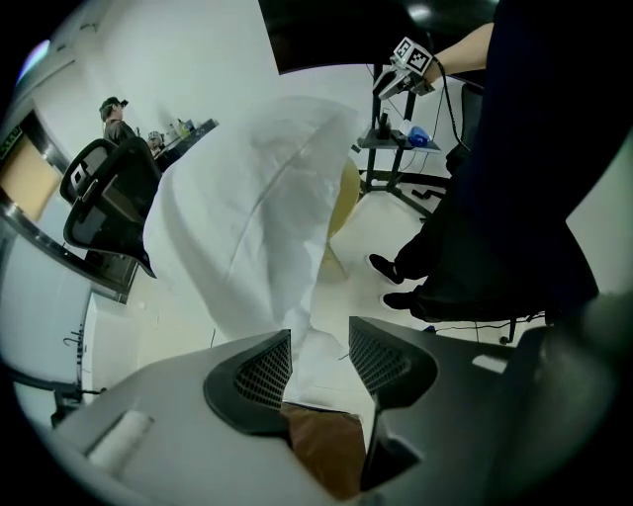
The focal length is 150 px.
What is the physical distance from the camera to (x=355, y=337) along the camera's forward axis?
0.328ft

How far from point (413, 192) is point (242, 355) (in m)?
1.593

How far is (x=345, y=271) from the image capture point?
3.238ft

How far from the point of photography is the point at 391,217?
1.132 metres

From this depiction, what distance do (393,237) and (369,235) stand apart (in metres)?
0.183

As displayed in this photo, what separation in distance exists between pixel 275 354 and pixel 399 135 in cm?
102.4

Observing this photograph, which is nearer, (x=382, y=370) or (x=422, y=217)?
(x=382, y=370)

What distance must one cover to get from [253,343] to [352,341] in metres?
0.073

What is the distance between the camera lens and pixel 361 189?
1.208m

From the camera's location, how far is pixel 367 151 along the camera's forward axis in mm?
1134

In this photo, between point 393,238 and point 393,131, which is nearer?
point 393,131

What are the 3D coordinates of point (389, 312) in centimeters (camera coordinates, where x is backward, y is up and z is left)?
(-82.4, -39.5, -43.2)

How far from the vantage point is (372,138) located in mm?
674

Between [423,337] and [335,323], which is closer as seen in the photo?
[423,337]

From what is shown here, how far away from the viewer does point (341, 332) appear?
81.1 cm

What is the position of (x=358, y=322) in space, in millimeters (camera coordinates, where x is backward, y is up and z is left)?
(-100, -54, -29)

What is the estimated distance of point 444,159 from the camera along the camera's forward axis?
39.00 inches

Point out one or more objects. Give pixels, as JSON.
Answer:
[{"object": "cloth", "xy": [247, 217]}]
